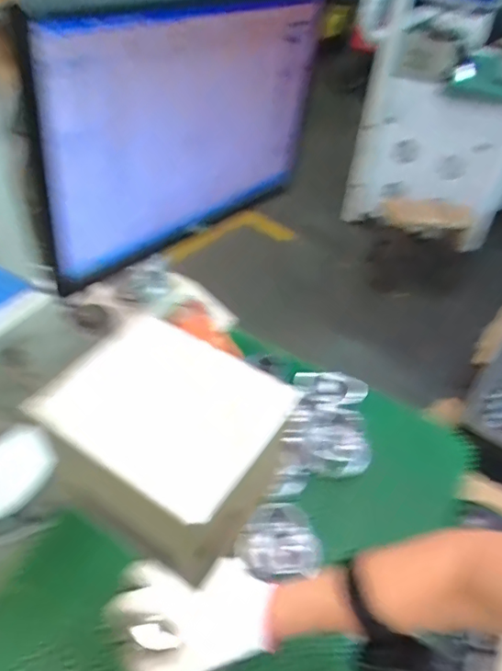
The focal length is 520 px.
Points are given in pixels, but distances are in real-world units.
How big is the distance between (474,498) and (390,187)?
1.874m

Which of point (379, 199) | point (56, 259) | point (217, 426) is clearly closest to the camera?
point (217, 426)

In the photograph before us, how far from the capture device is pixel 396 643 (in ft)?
1.435

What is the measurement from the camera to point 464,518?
725 mm

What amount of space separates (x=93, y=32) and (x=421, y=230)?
1.890m

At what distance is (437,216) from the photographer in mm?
2020

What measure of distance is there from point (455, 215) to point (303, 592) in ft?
6.156

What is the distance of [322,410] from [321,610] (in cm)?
31.5

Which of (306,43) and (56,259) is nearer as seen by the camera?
(56,259)

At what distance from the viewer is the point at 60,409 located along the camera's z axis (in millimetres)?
275

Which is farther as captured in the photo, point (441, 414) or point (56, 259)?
point (441, 414)

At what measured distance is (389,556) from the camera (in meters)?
0.433

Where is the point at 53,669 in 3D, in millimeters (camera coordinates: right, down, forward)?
(-198, 334, 529)

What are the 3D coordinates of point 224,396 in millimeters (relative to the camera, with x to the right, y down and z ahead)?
(-16, 35, 303)

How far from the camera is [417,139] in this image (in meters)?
1.868

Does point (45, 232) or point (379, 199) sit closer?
point (45, 232)

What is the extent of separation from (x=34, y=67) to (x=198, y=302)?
49.4 cm

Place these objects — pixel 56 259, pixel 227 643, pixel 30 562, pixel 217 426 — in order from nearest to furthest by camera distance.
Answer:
pixel 217 426
pixel 227 643
pixel 56 259
pixel 30 562

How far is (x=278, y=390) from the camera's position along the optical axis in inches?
11.91

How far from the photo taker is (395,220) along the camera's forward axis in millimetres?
2034

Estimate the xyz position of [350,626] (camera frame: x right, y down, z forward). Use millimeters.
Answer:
(83, 244, 441)

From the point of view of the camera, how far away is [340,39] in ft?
7.571

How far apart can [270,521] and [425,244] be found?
1.858 metres
